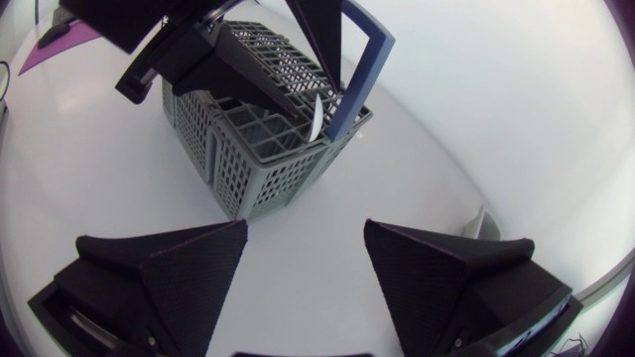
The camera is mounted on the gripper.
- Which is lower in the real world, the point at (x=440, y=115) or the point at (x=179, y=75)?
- It's the point at (x=440, y=115).
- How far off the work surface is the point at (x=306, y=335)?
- It's 0 mm up.
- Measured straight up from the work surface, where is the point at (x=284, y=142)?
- Its height is 119 mm.
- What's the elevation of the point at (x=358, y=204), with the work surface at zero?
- It's 0 mm up.
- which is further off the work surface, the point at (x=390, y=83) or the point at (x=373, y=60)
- The point at (x=373, y=60) is higher.
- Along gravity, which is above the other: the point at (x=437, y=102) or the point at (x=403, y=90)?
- The point at (x=437, y=102) is higher.
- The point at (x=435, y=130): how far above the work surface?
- It's 15 mm up.
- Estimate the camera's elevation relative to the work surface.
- It's 227 mm up.
